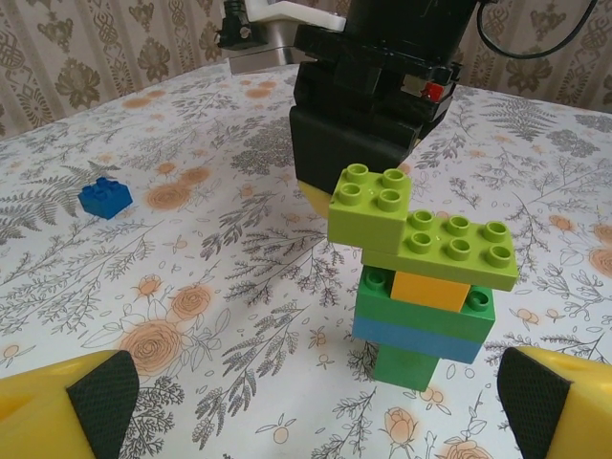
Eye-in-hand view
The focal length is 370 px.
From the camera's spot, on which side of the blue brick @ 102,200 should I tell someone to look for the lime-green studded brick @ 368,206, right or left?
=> Right
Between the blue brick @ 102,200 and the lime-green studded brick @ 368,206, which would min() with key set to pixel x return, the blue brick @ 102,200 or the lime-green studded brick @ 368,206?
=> The blue brick
